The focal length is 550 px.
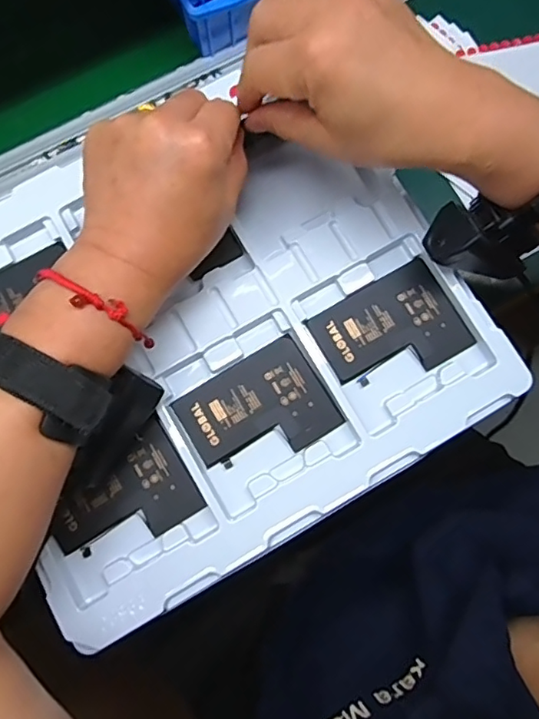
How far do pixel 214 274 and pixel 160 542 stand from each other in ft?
0.566

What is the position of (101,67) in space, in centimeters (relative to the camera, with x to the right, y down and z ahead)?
(-17.8, -31.1, 58.0)

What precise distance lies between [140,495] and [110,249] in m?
0.153

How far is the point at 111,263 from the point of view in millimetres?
272

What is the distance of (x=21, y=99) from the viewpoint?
0.603 m

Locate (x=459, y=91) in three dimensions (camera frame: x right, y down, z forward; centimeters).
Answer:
(9.2, -13.1, 26.5)

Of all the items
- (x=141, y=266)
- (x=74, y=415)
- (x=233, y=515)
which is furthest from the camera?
(x=233, y=515)

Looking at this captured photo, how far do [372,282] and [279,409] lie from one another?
0.343 feet

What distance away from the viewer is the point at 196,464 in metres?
0.336

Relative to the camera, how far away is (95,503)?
0.336 meters

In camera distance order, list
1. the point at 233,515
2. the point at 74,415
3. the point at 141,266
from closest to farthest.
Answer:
1. the point at 74,415
2. the point at 141,266
3. the point at 233,515

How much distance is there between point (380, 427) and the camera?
346 mm

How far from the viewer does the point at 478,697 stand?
0.194m

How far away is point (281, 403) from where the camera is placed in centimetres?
34.8

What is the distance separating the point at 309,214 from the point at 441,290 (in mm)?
101

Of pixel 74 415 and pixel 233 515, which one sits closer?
pixel 74 415

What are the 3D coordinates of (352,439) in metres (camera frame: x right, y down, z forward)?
(0.053, 0.051, 0.344)

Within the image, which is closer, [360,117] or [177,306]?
[360,117]

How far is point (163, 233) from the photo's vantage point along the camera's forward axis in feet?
0.903

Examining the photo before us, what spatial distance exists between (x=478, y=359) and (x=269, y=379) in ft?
0.452

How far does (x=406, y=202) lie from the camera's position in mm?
363

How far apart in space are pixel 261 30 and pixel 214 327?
0.166 m
